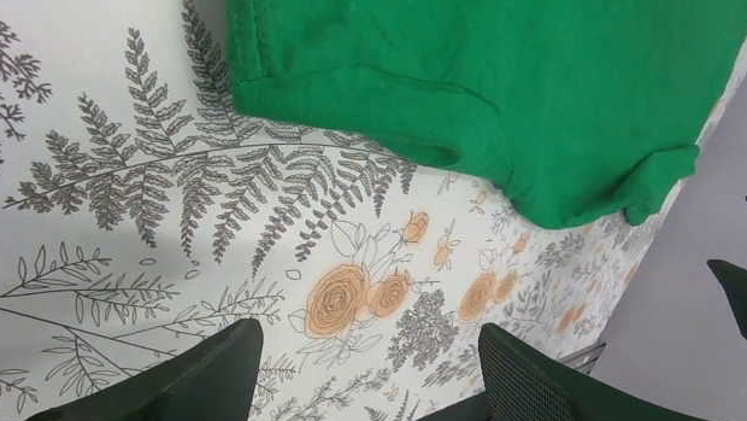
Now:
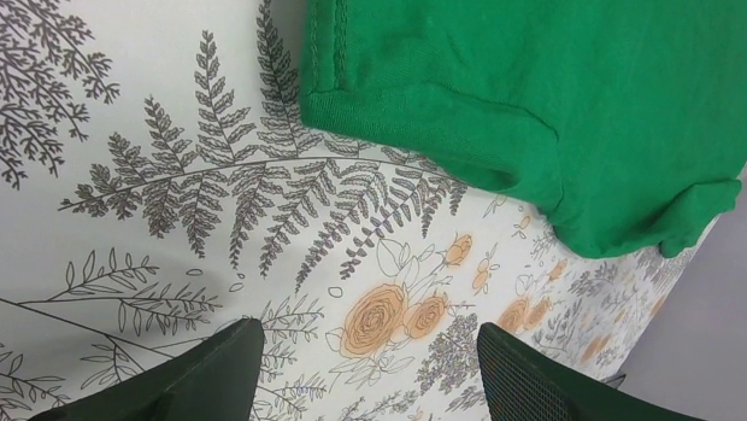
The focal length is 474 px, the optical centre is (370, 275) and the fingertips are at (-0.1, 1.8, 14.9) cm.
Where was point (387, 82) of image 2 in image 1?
[314, 67]
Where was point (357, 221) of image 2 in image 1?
[307, 204]
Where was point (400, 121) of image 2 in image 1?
[333, 105]
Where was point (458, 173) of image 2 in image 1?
[402, 152]
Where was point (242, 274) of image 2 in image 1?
[196, 261]
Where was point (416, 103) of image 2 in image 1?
[347, 86]
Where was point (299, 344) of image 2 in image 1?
[262, 327]
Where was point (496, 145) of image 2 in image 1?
[434, 122]
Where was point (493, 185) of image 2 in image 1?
[439, 161]
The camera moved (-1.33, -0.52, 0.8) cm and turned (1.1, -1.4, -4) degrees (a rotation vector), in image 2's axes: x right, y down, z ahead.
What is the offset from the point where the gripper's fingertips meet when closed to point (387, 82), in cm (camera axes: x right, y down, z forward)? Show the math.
Match in image 1: (314, 67)
Lens distortion: small
With the camera's turn undone = (314, 67) rotated by (-1.1, 1.4, 4) degrees = (340, 75)
Disparity in x = 340 - 387 = -47 px
Pixels from centre = 340 - 370 = -30 px
Depth = (focal length * move right - pixels from centre * move ahead) / disparity = (474 * (-1.33) - (-30) * 0.8) / (-47) = (-630.42 - (-24)) / (-47) = -606.42 / (-47) = 12.9 cm
Right of the camera = (x - centre x) * depth / focal length = (387 - 370) * 12.9 / 474 = 0.5 cm
Down from the camera = (y - centre y) * depth / focal length = (82 - 275) * 12.9 / 474 = -5.3 cm
From the fingertips = (right, down, depth) - fingertips = (0.5, -5.3, 12.9) - (-0.1, 1.8, 14.9) = (0.6, -7.1, -2.0) cm
Would the fingertips close on that exact spot? no
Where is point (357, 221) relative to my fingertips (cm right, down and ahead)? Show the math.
Match in image 1: (307, 204)
Lens distortion: small
With the camera's turn undone = (307, 204) rotated by (-1.1, 1.4, 4) degrees = (324, 210)
Disparity in x = 324 - 357 = -33 px
Pixels from centre = 324 - 370 = -46 px
Depth = (focal length * move right - pixels from centre * move ahead) / disparity = (474 * (-1.33) - (-46) * 0.8) / (-33) = (-630.42 - (-36.8)) / (-33) = -593.62 / (-33) = 18.0 cm
Right of the camera = (x - centre x) * depth / focal length = (357 - 370) * 18.0 / 474 = -0.5 cm
Down from the camera = (y - centre y) * depth / focal length = (221 - 275) * 18.0 / 474 = -2.1 cm
From the fingertips = (right, down, depth) - fingertips = (-0.5, -2.1, 18.0) - (-0.1, 1.8, 14.9) = (-0.4, -3.9, 3.1) cm
Would the fingertips close on that exact spot? no
